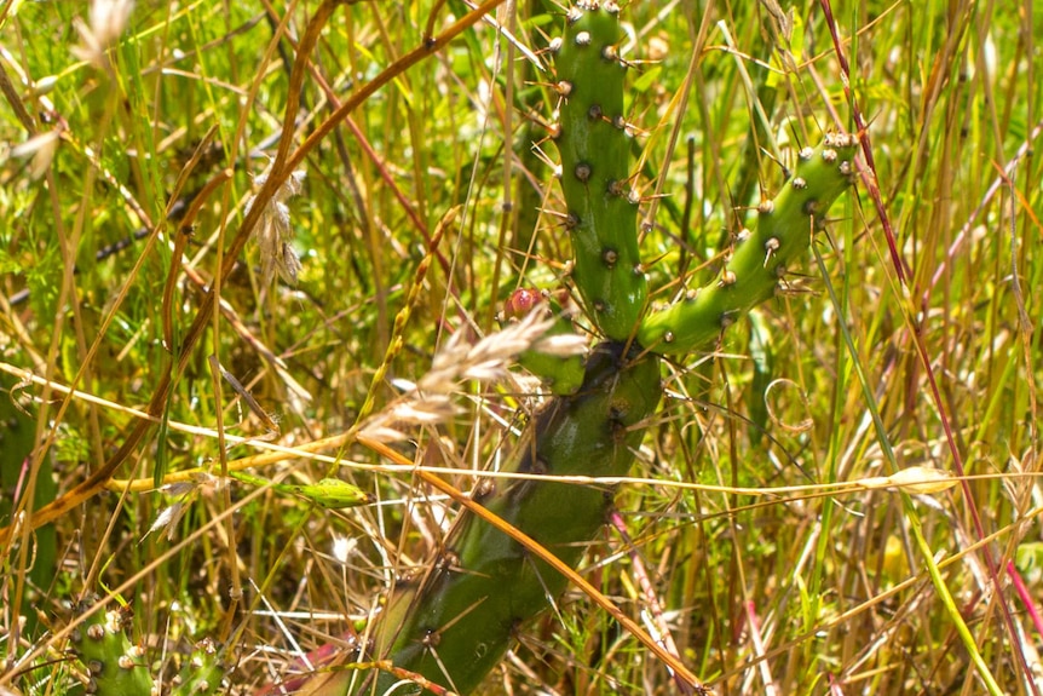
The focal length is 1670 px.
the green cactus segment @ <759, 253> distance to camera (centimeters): 49.9
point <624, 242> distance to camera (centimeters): 50.6
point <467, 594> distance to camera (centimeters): 53.4
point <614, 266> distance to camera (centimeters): 51.1
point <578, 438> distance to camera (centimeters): 52.0
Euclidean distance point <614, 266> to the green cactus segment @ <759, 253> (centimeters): 4.4
